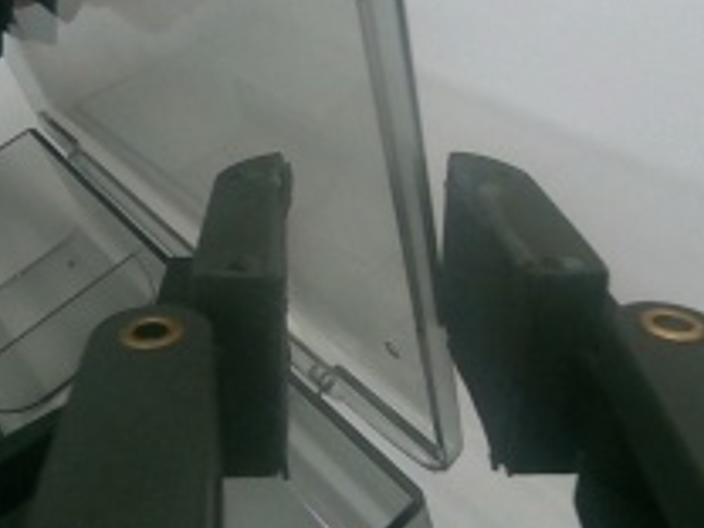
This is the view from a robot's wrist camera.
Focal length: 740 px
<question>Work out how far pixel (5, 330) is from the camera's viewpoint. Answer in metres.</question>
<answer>0.235 m.</answer>
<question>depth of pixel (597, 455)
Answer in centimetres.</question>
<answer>7.6 cm.</answer>
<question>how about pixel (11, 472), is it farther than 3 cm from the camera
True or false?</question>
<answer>True.</answer>
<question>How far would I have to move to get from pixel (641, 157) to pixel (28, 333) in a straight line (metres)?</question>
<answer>0.199 m.</answer>
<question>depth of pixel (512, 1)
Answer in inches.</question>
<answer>11.9 in.</answer>
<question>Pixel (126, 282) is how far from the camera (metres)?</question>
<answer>0.237 m.</answer>
